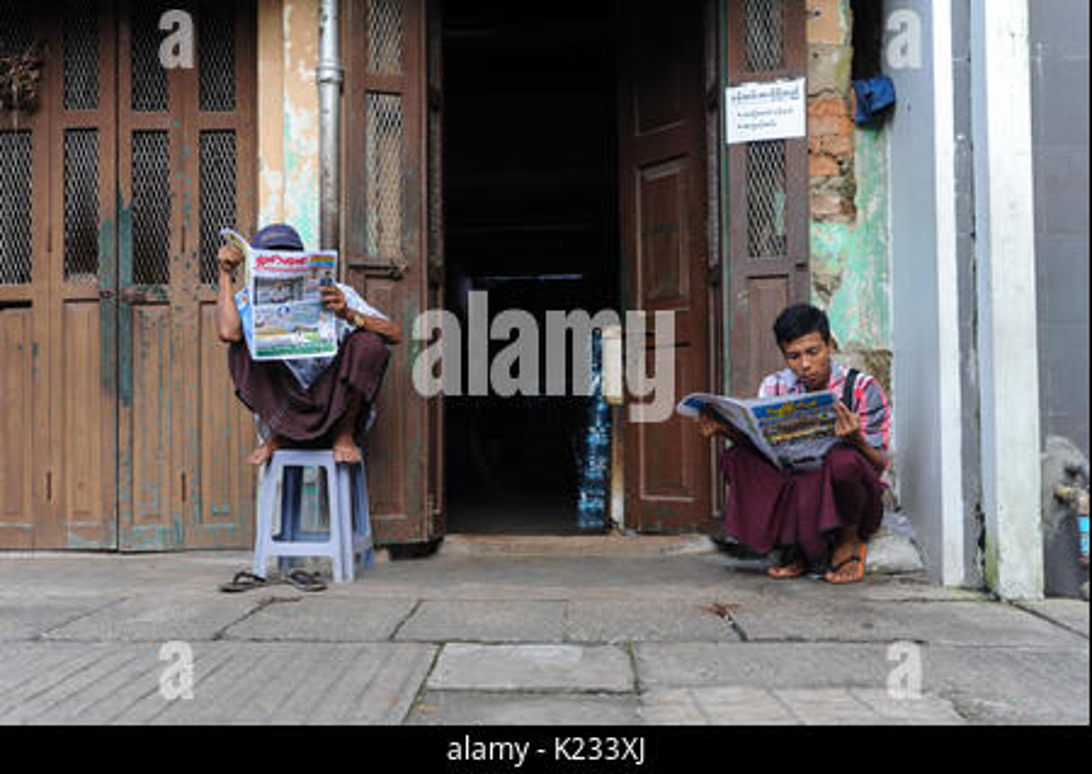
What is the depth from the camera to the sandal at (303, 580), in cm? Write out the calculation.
Edge pixels: (284, 576), (326, 585)
Physical size parallel to the image plane ≈ 17.8 cm
Size in the image = √((326 - 284)² + (585 - 576)²) = 43 px
Focal length ≈ 940 px
Distance from the camera = focal length × physical size / size in the image = 940 × 17.8 / 43 = 389.1 cm
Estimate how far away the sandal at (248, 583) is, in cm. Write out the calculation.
Edge pixels: (219, 591), (267, 578)
Physical size parallel to the image plane ≈ 20.2 cm
Size in the image = √((267 - 219)² + (591 - 578)²) = 50 px
Distance from the camera = focal length × physical size / size in the image = 940 × 20.2 / 50 = 379.8 cm
